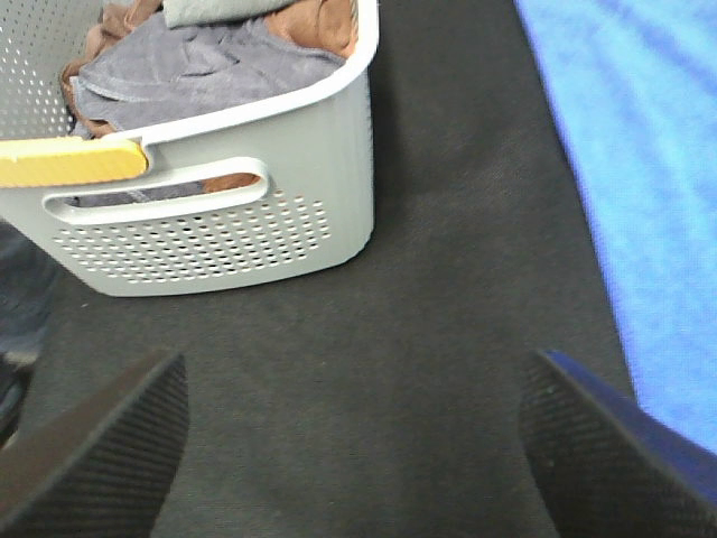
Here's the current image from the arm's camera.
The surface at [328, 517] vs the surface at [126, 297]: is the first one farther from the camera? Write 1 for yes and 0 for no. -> 0
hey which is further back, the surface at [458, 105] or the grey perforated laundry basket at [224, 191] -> the surface at [458, 105]
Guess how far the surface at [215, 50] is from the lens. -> 497 mm
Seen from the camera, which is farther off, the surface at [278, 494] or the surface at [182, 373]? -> the surface at [278, 494]
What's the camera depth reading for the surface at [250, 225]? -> 346 mm
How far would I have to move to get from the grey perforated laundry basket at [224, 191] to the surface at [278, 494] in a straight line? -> 194 mm
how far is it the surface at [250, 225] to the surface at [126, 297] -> 155 mm
